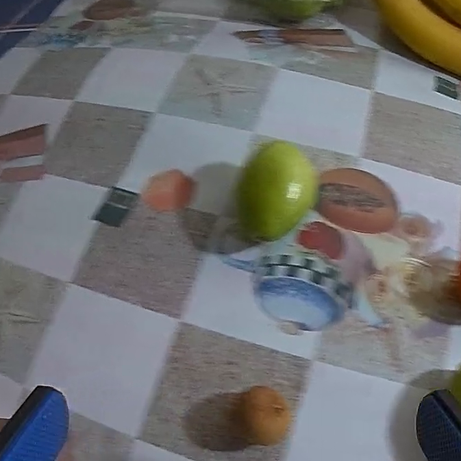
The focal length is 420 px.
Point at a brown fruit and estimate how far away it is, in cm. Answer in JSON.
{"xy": [264, 410], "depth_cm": 16.3}
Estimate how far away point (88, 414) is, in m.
0.186
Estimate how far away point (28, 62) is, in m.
0.297
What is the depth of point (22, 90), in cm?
28.3
